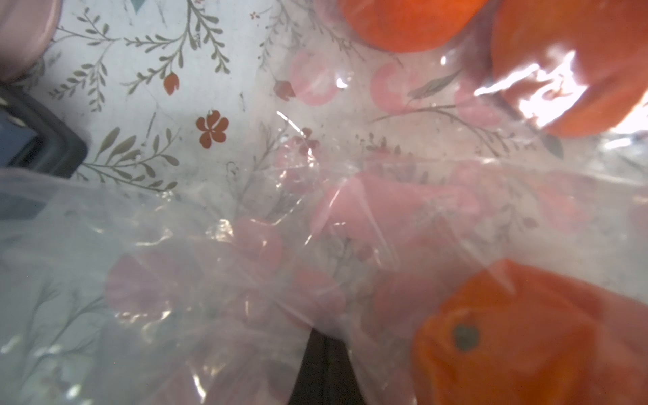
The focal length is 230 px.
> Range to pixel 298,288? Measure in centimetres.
Maybe 10.1 centimetres.
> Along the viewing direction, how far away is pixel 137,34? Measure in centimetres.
It's roughly 11.6 centimetres from the lens.
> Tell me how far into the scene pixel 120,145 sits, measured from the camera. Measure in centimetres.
I'd say 11.0 centimetres.
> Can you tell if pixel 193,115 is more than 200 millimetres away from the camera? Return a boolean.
False
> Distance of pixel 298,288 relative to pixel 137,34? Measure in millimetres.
Around 144 millimetres, point to point.
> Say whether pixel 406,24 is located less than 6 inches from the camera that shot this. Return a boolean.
True
